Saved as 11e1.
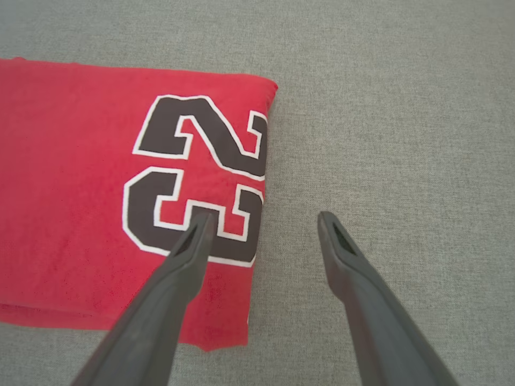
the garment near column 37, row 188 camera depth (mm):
145
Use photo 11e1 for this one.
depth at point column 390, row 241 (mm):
153
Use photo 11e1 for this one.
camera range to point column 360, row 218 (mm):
158
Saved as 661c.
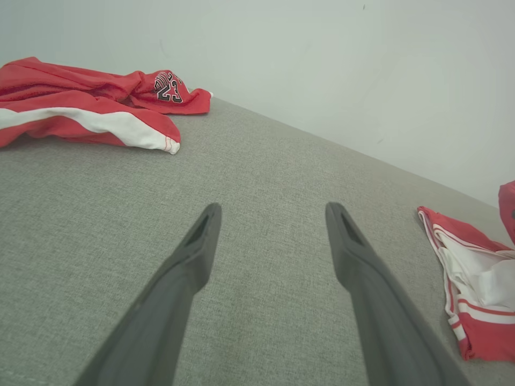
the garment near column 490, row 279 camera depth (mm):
230
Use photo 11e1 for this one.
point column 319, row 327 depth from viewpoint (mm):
142
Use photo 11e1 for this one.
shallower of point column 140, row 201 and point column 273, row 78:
point column 140, row 201
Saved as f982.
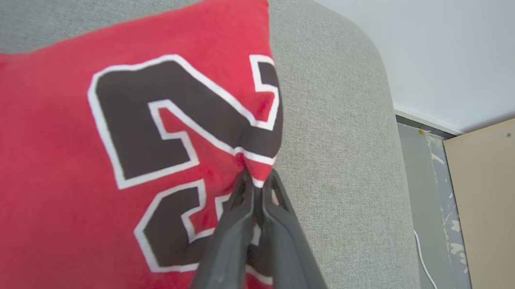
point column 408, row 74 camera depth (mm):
600
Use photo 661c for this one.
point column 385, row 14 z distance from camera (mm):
528
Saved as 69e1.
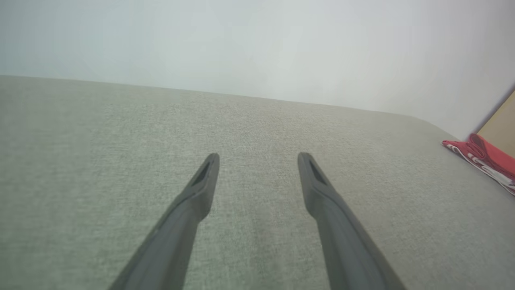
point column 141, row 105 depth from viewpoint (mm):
221
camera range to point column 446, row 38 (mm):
561
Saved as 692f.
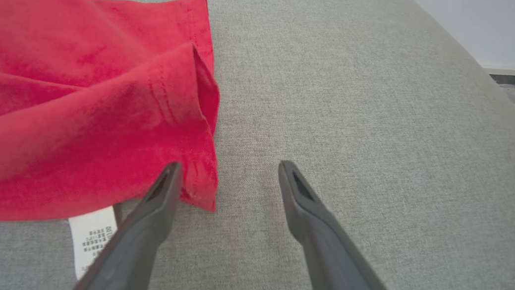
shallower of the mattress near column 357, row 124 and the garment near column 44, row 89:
garment
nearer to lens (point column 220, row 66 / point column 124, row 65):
point column 124, row 65
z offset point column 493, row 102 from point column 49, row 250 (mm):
124
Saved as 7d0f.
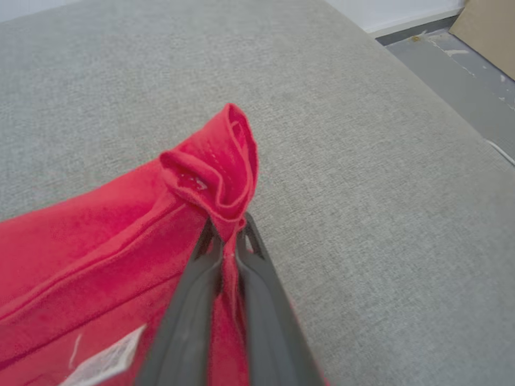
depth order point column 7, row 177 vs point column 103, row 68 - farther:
point column 103, row 68
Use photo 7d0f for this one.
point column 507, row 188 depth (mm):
174
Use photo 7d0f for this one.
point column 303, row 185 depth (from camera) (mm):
154
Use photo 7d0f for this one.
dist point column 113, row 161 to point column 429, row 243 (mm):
183
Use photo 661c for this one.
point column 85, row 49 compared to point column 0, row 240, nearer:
point column 0, row 240
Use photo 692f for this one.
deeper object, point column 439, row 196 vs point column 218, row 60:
point column 218, row 60
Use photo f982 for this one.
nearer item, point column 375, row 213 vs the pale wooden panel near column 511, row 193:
point column 375, row 213
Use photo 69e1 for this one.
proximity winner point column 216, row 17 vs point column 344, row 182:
point column 344, row 182
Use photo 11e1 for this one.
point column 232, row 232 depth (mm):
136
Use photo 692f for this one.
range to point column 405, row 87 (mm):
214
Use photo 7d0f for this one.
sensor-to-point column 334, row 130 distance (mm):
179
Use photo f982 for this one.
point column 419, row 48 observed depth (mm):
523
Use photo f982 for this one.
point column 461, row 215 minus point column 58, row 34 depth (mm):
682
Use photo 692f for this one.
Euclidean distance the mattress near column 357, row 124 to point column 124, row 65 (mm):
161
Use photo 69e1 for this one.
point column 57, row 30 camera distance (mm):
332
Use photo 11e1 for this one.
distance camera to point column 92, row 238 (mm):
137
